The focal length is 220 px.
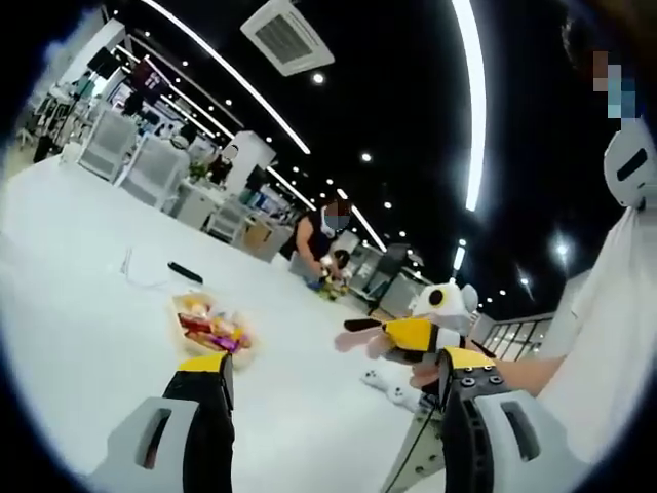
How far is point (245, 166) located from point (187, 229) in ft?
15.513

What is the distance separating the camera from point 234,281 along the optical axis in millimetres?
732

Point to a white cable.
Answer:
(129, 263)

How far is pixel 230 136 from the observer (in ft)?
16.783

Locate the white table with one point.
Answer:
[92,308]

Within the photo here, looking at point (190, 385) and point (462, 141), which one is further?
point (462, 141)

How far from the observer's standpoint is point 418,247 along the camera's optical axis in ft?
17.085

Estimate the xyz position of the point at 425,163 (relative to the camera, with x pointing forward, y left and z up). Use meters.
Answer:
(2.995, -1.461, 1.377)

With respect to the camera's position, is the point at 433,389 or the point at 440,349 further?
the point at 433,389

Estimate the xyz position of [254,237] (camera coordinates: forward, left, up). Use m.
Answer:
(4.180, 1.570, 0.281)

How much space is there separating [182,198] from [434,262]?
5.491 metres

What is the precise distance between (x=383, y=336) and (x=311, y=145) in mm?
4779

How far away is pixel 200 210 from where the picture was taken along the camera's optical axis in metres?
2.389

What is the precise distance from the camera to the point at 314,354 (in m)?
0.613

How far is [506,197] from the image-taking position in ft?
7.436

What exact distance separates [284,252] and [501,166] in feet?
8.880

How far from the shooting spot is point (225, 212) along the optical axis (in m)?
2.696

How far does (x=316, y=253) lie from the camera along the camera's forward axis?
164.1 centimetres

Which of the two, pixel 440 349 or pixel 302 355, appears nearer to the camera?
pixel 440 349
